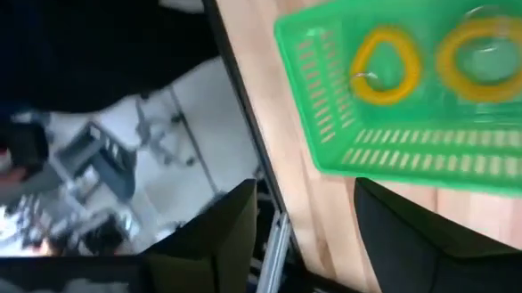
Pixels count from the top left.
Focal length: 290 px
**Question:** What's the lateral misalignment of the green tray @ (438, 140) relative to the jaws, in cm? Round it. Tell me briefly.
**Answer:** Close to 9 centimeters right.

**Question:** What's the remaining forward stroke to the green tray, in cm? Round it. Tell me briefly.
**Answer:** Estimated 8 centimeters.

